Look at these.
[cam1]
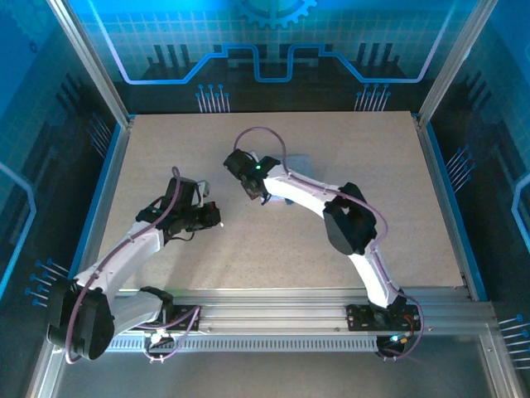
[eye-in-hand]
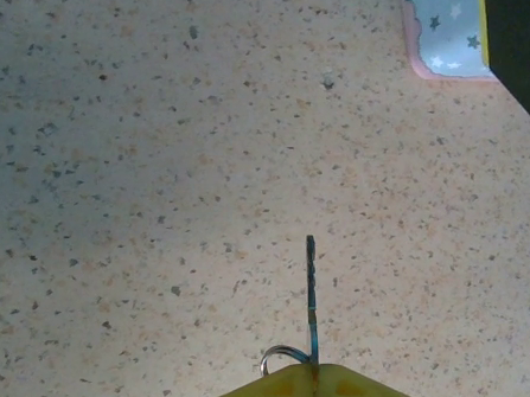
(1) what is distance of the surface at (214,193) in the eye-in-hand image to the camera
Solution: 195 mm
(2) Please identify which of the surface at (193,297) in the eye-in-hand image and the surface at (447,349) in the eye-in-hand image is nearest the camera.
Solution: The surface at (193,297) in the eye-in-hand image
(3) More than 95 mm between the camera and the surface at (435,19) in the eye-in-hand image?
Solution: Yes
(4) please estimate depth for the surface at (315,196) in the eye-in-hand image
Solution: 212 mm
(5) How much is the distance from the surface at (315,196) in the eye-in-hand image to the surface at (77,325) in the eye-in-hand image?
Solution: 110 mm
